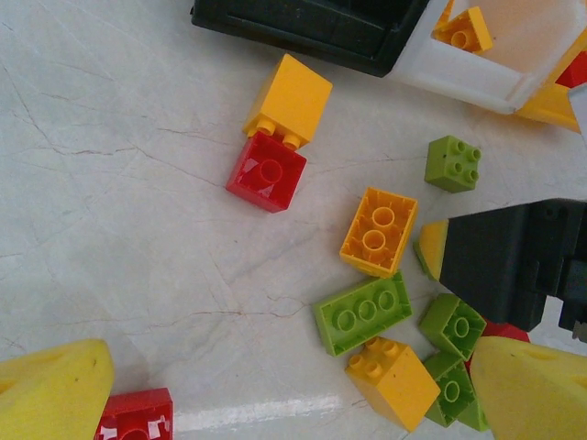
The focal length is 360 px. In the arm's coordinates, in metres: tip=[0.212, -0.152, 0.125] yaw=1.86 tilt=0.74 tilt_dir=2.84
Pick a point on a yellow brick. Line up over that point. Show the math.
Yellow brick: at (388, 373)
Where the gripper would land: (196, 314)
Offset right in the image: about 0.099 m
Offset up in the image: about -0.035 m
Image right, in the arm's axes = (cos(yaw), sin(yaw)) = (cos(1.86), sin(1.86)) = (-0.285, 0.958)
Image up, in the arm's axes = (-sin(yaw), cos(yaw)) = (-0.958, -0.285)
Move = offset right * image right + offset up * image up = 0.099 * (-0.285, 0.958) + (-0.035) * (-0.958, -0.285) = (0.005, 0.105) m
Goal = tip + move = (0.212, -0.152) + (0.005, 0.105) = (0.217, -0.047) m
Length of the move = sqrt(0.005^2 + 0.105^2) = 0.105 m
Lined up to begin with (within 0.02 m)? 0.105 >= 0.02, so no
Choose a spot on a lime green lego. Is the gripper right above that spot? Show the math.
Lime green lego: at (351, 316)
Where the gripper would land: (196, 314)
Offset right in the image: about 0.089 m
Offset up in the image: about -0.005 m
Image right, in the arm's axes = (cos(yaw), sin(yaw)) = (cos(1.86), sin(1.86)) = (-0.285, 0.958)
Image up, in the arm's axes = (-sin(yaw), cos(yaw)) = (-0.958, -0.285)
Move = offset right * image right + offset up * image up = 0.089 * (-0.285, 0.958) + (-0.005) * (-0.958, -0.285) = (-0.021, 0.087) m
Goal = tip + move = (0.212, -0.152) + (-0.021, 0.087) = (0.191, -0.065) m
Length of the move = sqrt((-0.021)^2 + 0.087^2) = 0.089 m
Lined up (within 0.02 m)? 0.089 >= 0.02, so no
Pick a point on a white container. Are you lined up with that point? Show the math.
White container: at (533, 32)
Where the gripper would land: (196, 314)
Offset right in the image: about 0.217 m
Offset up in the image: about 0.190 m
Image right, in the arm's axes = (cos(yaw), sin(yaw)) = (cos(1.86), sin(1.86)) = (-0.285, 0.958)
Image up, in the arm's axes = (-sin(yaw), cos(yaw)) = (-0.958, -0.285)
Move = offset right * image right + offset up * image up = 0.217 * (-0.285, 0.958) + 0.190 * (-0.958, -0.285) = (-0.244, 0.154) m
Goal = tip + move = (0.212, -0.152) + (-0.244, 0.154) = (-0.032, 0.002) m
Length of the move = sqrt((-0.244)^2 + 0.154^2) = 0.289 m
Lined up (within 0.02 m)? 0.289 >= 0.02, so no
